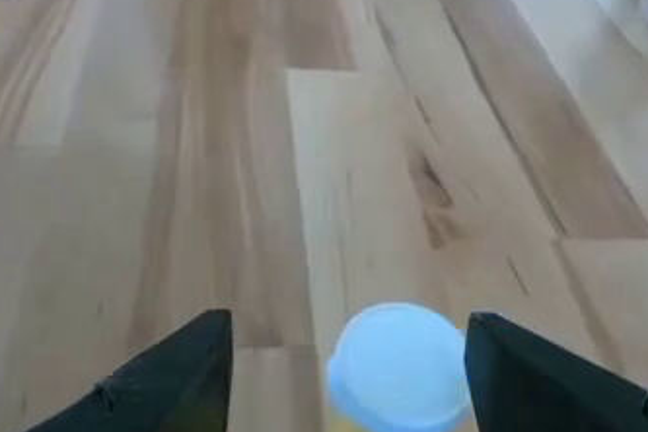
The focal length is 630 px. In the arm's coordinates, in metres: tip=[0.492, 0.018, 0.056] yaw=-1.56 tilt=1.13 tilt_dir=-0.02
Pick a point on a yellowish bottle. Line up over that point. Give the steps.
Yellowish bottle: at (397, 382)
Going straight down, the gripper lands at: (355, 368)
Offset right in the picture: about 0.008 m
Offset up in the picture: about -0.002 m
Picture right, in the arm's axes = (cos(yaw), sin(yaw)) = (cos(-1.56), sin(-1.56)) = (0.011, -1.000)
Picture up, in the arm's axes = (-sin(yaw), cos(yaw)) = (1.000, 0.011)
Move = offset right * picture right + offset up * picture up = 0.008 * (0.011, -1.000) + (-0.002) * (1.000, 0.011) = (-0.002, -0.008) m
New position = tip + move = (0.492, 0.018) + (-0.002, -0.008) = (0.490, 0.010) m
Length of the move = sqrt((-0.002)^2 + (-0.008)^2) = 0.008 m
Already lined up (within 0.02 m)? 0.008 < 0.02, so yes
